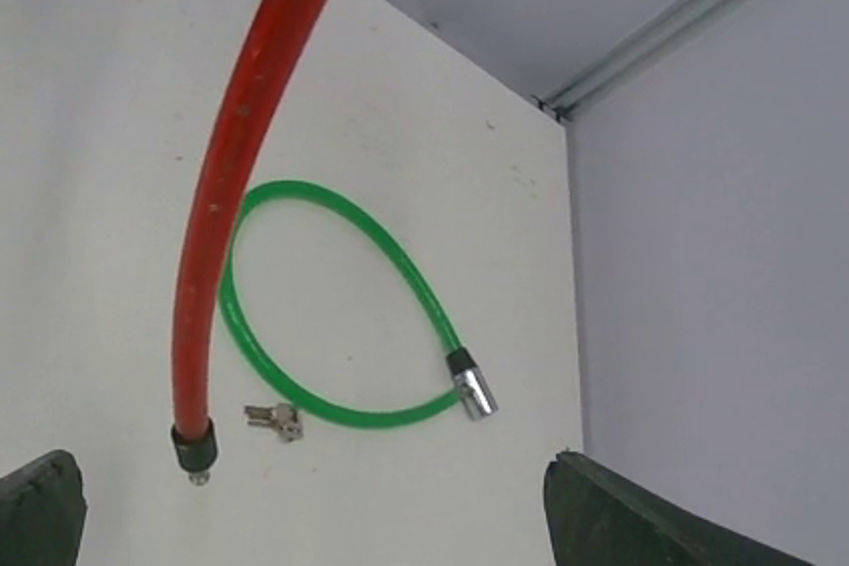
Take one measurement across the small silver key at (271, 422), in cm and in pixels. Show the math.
True size ≈ 3.5 cm
Opposite edges: (249, 422), (300, 422)
Apparent size = 300 - 249 = 51 px
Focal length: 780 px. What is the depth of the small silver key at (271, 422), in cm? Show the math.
Distance = focal length · true size / apparent size = 780 · 3.5 / 51 = 53.5 cm
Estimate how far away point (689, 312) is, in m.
0.70
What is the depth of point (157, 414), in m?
0.48
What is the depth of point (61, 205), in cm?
48.0
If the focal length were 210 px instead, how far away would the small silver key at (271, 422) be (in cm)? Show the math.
Distance = focal length · true size / apparent size = 210 · 3.5 / 51 = 14.4 cm
